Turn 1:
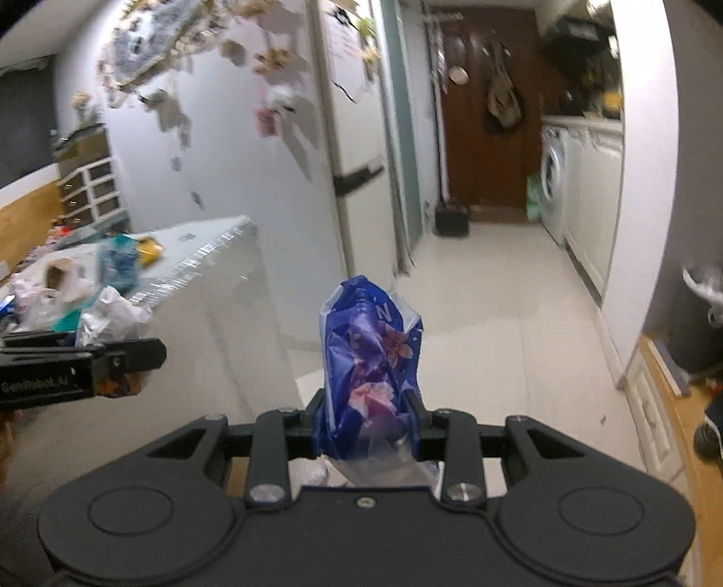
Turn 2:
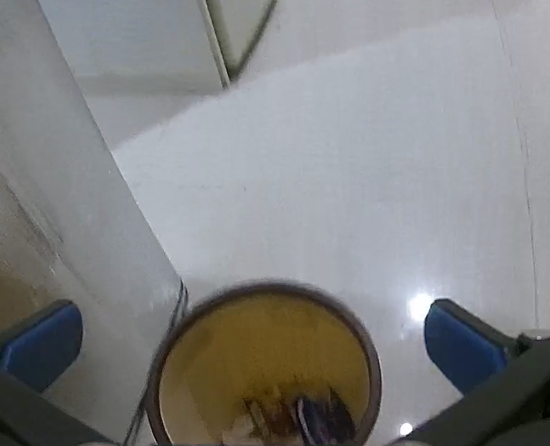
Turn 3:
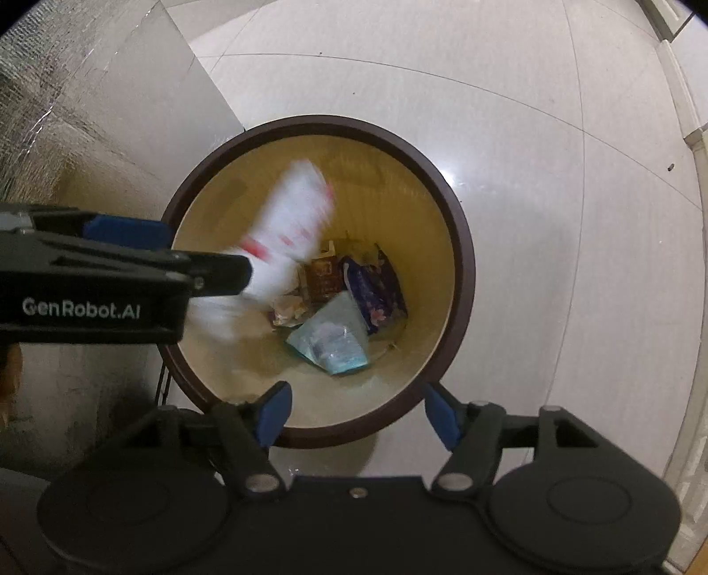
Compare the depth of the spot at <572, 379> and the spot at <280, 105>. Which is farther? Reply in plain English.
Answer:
Probably the spot at <280, 105>.
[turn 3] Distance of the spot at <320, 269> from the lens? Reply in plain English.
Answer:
The camera is 45.6 centimetres from the spot at <320, 269>.
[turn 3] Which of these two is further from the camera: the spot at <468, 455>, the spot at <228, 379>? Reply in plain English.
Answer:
The more distant is the spot at <228, 379>.
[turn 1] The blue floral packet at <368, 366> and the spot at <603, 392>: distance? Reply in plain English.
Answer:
They're about 126.8 centimetres apart.
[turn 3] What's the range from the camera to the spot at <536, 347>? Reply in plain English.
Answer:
I'd estimate 45.5 centimetres.
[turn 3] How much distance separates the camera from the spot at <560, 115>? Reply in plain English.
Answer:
Close to 48.0 centimetres.
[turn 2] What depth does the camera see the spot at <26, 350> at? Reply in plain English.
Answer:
10.0 centimetres or so.
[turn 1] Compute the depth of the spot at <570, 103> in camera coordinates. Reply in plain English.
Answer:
It's about 181.9 centimetres away.
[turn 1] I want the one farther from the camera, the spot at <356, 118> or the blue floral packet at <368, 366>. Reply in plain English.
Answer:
The spot at <356, 118> is deeper.
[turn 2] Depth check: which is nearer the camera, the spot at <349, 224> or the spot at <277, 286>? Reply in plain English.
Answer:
The spot at <277, 286> is in front.
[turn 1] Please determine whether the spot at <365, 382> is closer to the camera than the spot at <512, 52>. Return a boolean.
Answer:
true
